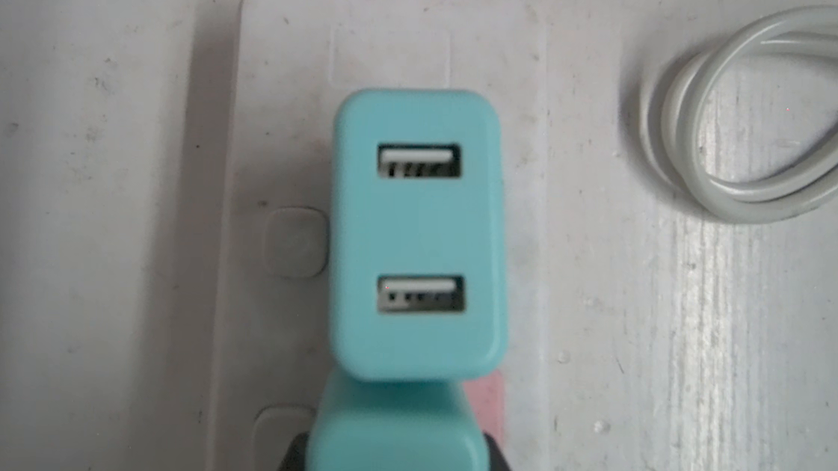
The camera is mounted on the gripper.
If the gripper always grabs whichever remaining object is closest to the camera, would it grab the blue socket block at (417, 211) earlier than the power strip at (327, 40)?
yes
Which of the power strip or the blue socket block at (417, 211) could the wrist camera touch with a longer straight move?
the power strip
